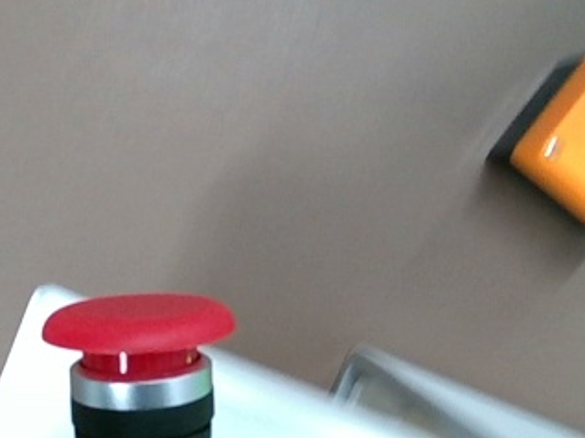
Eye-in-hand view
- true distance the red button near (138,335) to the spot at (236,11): 31 cm.
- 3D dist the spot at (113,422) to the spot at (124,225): 29 cm.
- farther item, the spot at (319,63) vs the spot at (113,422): The spot at (319,63).
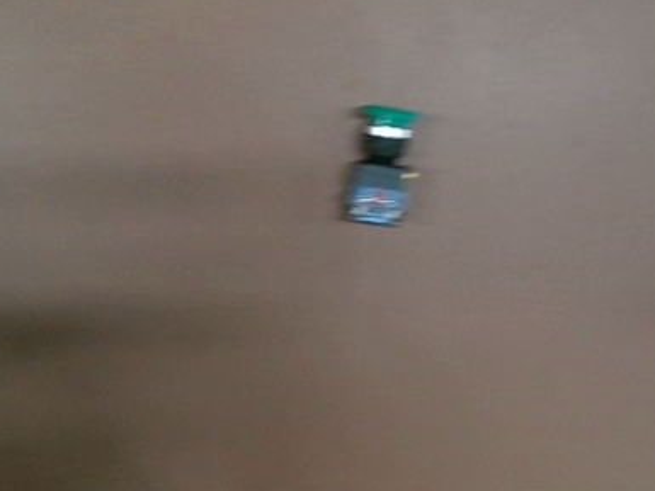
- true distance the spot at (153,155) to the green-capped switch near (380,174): 16 cm.
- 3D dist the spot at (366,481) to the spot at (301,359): 12 cm.
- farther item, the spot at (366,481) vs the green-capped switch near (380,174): The spot at (366,481).
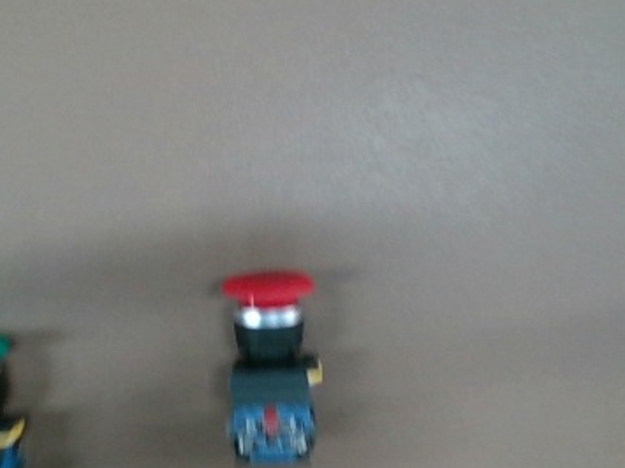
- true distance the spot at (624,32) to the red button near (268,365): 21 cm.
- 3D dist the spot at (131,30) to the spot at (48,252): 10 cm.
